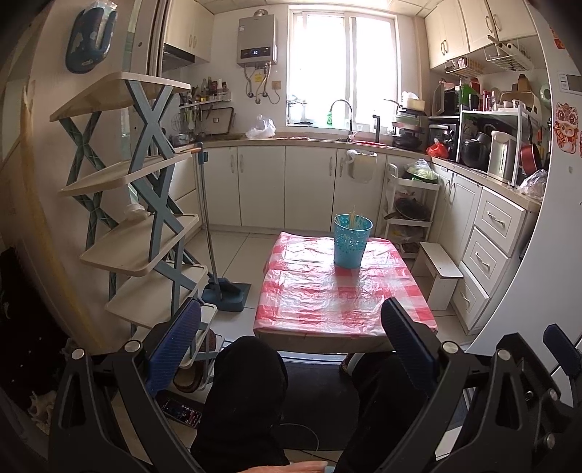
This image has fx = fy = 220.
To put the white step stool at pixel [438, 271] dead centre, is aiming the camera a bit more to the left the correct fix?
no
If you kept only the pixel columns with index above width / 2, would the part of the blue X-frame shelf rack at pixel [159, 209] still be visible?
no
